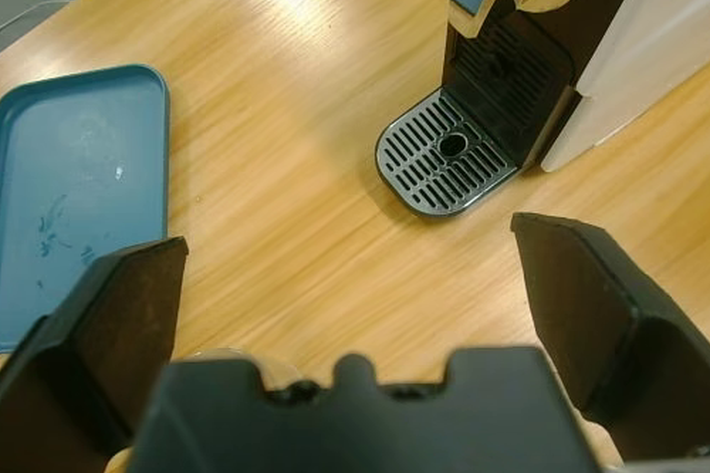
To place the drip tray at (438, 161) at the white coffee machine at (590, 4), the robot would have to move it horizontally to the right in the image.
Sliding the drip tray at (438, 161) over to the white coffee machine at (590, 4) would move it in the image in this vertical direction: up.
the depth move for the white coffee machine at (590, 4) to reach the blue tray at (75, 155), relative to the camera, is farther
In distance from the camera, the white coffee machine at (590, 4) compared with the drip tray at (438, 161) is closer.
